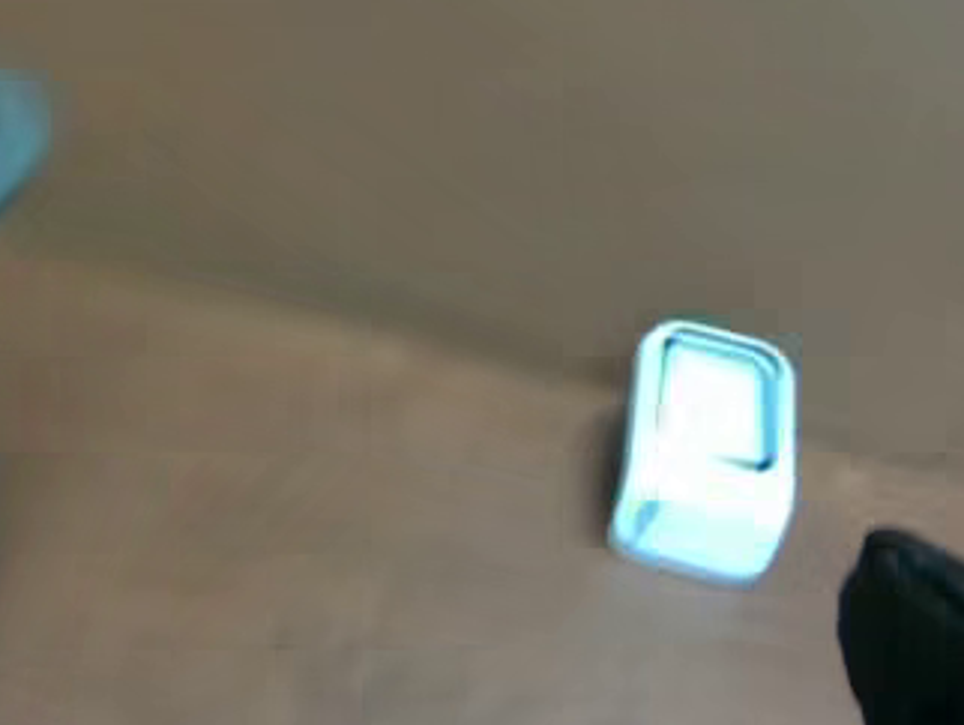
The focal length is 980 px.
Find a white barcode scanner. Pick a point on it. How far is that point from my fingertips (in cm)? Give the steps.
Where the fingertips would meet: pixel (365, 573), depth ~ 9.5 cm
White barcode scanner: pixel (705, 453), depth ~ 54.8 cm
Ahead = object depth - fingertip depth = 54.8 - 9.5 = 45.3 cm
Right of the fingertips ~ 18.7 cm
Down from the fingertips ~ 9.3 cm
Total distance = sqrt(ahead**2 + right**2 + down**2) = sqrt(45.3**2 + 18.7**2 + 9.3**2) = 49.9 cm
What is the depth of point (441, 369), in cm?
67.4
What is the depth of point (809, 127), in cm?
57.6
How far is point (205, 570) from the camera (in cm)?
51.3
